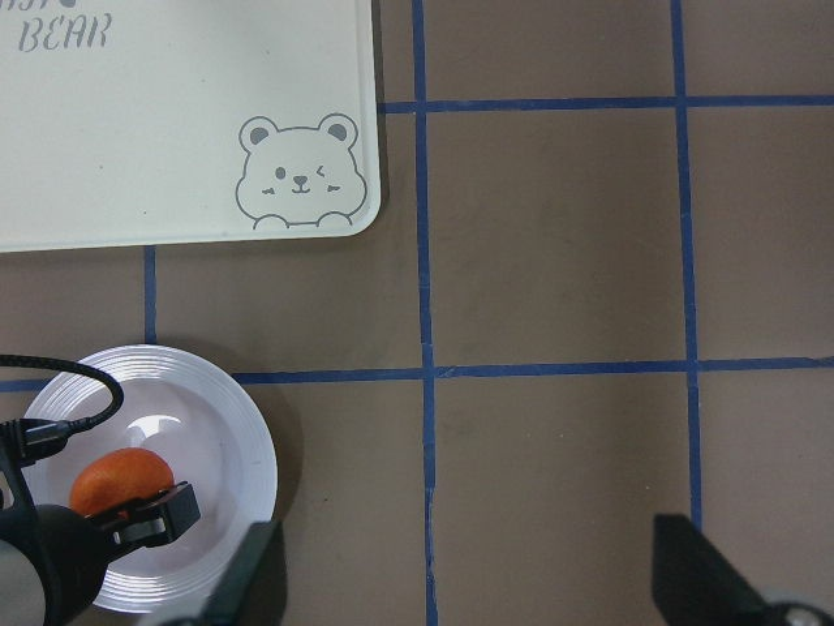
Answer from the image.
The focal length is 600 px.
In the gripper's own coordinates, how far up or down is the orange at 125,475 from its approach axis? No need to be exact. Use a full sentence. The up/down move of the end effector in its own frame that lines it up with the orange at 125,475 is 9 cm down.
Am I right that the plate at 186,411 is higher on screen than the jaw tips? Yes.
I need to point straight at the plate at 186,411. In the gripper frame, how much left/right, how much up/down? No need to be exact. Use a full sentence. The in-plane displacement from the gripper axis to the plate at 186,411 amounts to 21 cm left and 6 cm down.
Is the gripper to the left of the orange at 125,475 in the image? no
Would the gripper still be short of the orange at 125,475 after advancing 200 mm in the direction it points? yes
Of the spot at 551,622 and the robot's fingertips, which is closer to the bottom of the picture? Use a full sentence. The spot at 551,622 is nearer the bottom of the picture than the robot's fingertips.
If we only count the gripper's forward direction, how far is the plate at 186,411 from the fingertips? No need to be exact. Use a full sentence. The along-axis distance from the fingertips to the plate at 186,411 works out to 36 cm.
